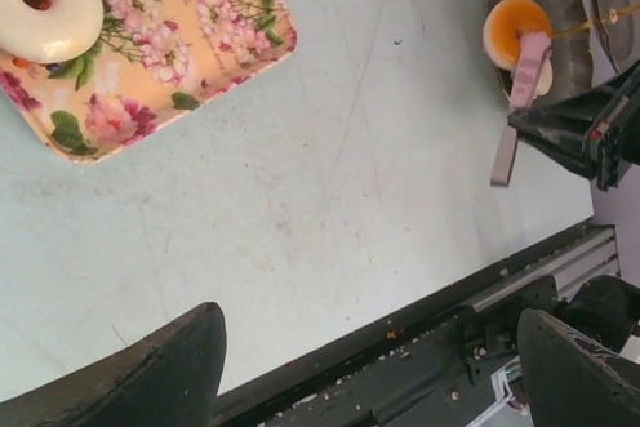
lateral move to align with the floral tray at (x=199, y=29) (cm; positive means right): -12.3
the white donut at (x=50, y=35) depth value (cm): 30.1
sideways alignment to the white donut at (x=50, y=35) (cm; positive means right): -17.5
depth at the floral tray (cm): 39.6
